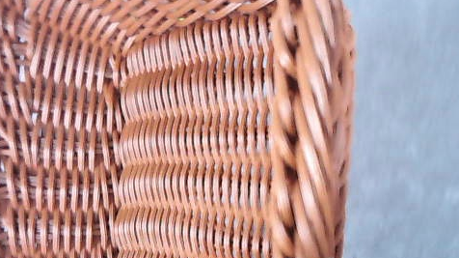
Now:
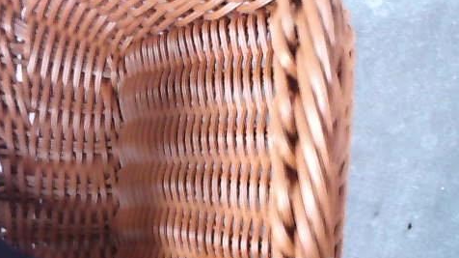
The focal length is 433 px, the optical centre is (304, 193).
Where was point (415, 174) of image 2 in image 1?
[357, 214]
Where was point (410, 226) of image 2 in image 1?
out of view
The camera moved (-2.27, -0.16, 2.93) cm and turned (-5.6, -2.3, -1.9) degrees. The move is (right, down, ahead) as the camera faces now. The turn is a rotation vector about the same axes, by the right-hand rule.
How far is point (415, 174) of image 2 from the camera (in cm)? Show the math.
Same point in image 1: (357, 214)
Lens distortion: small
Without the rotation = (357, 214) rotated by (5.6, 2.3, 1.9) degrees = (375, 174)
Parallax in x = 375 - 415 = -40 px
Pixels from centre = 375 - 304 = 71 px
Depth = (focal length × move right - pixels from centre × move ahead) / parallax = (433 × (-2.27) - 71 × 2.93) / (-40) = (-982.91 - 208.03) / (-40) = -1190.94 / (-40) = 29.8 cm
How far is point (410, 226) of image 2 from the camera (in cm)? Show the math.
Same point in image 1: out of view, so can't triangulate
Depth by eye ≈ 29.3 cm
